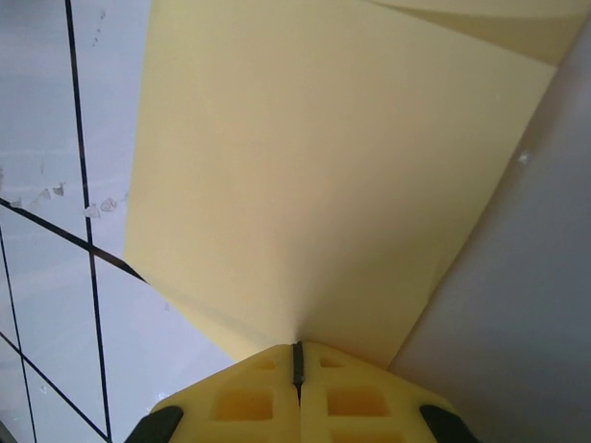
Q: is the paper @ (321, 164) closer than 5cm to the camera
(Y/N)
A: N
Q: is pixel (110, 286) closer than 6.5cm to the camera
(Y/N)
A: N
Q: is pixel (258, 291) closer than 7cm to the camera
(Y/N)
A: N
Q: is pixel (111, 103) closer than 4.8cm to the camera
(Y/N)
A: N
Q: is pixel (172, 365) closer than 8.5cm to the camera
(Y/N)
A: N
